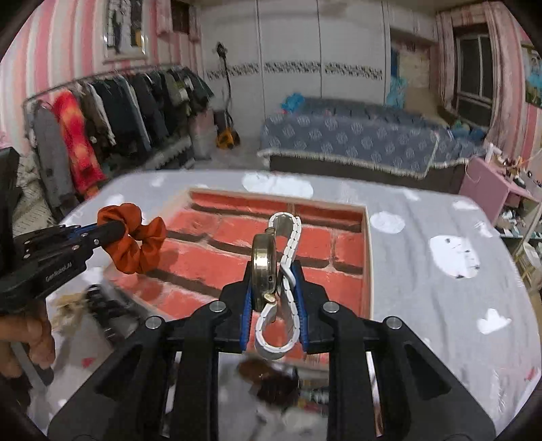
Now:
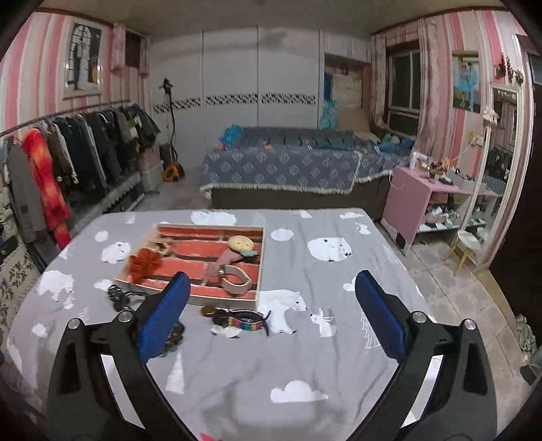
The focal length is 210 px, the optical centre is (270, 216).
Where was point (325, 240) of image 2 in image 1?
[447, 239]
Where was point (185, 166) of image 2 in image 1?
[241, 133]
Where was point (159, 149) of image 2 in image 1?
[213, 114]
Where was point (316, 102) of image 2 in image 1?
[383, 78]
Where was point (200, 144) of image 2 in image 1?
[257, 112]
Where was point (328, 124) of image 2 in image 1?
[396, 102]
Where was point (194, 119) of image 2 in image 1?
[252, 86]
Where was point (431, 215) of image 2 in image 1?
[502, 219]
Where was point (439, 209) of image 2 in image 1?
[510, 213]
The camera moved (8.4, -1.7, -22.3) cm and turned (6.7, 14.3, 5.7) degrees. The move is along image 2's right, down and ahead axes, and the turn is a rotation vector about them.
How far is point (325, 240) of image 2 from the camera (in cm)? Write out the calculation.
Match in image 1: (447, 239)
Lens distortion: too large to triangulate
Estimated depth ≈ 53.9 cm
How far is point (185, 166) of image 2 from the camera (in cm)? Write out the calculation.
Match in image 1: (241, 133)
Lens distortion: too large to triangulate
Estimated depth ≈ 347.9 cm
